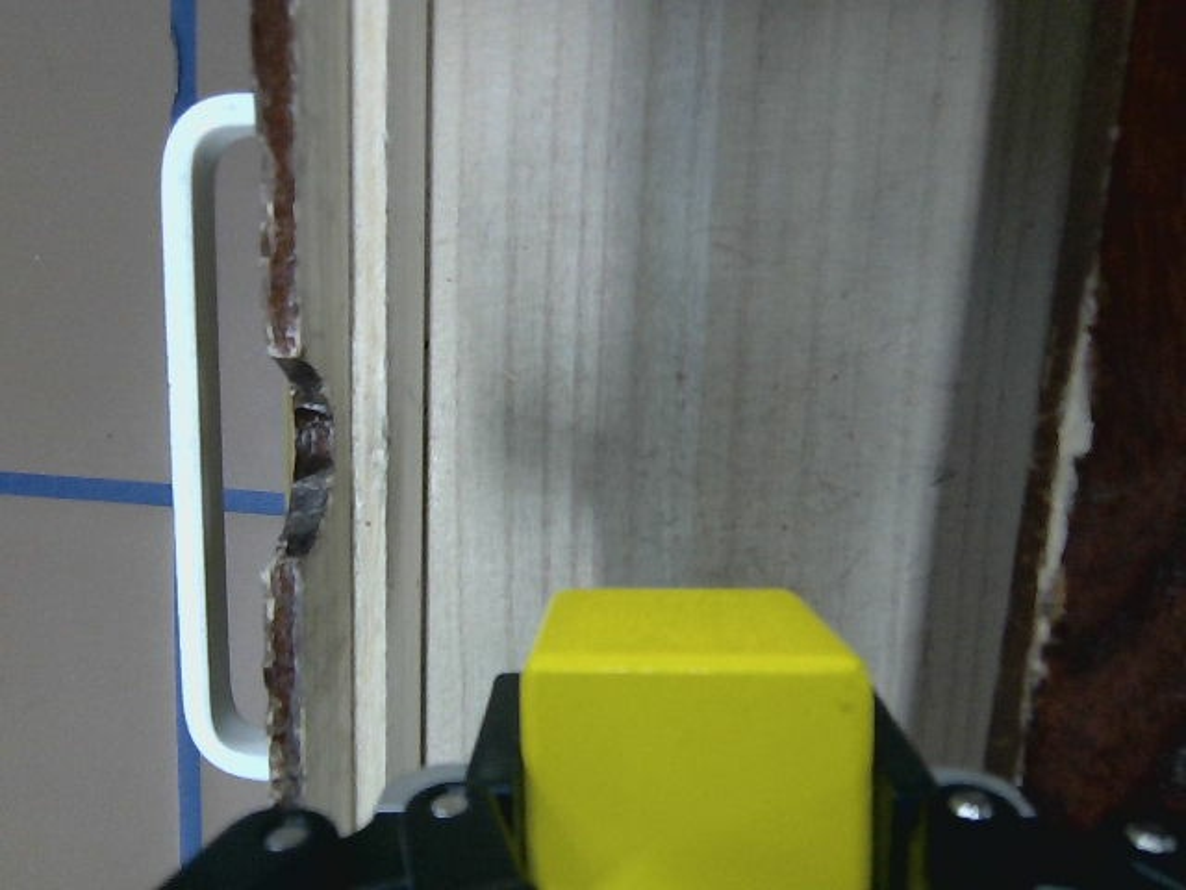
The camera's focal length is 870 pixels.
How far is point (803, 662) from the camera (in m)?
0.126
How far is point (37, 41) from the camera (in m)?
0.336
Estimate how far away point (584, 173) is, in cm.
23.1
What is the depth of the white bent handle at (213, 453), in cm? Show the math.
Real size: about 16.3 cm
Edge pixels: (207, 101), (220, 768)
Size in pixels = sqrt((220 - 207)^2 + (768 - 101)^2) = 667 px
Depth = focal length * real size / size in pixels = 870 * 16.3 / 667 = 21.3 cm
